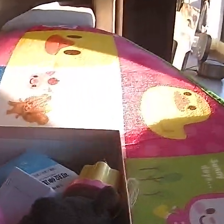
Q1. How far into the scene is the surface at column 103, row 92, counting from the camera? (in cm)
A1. 49.6 centimeters.

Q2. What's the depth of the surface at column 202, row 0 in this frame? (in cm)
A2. 354.3 centimeters.

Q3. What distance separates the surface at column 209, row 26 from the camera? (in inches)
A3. 150.2 inches.

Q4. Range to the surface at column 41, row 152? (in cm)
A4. 34.6 centimeters.

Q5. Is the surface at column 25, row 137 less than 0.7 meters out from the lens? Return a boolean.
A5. True

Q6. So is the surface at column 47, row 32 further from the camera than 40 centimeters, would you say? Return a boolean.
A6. True

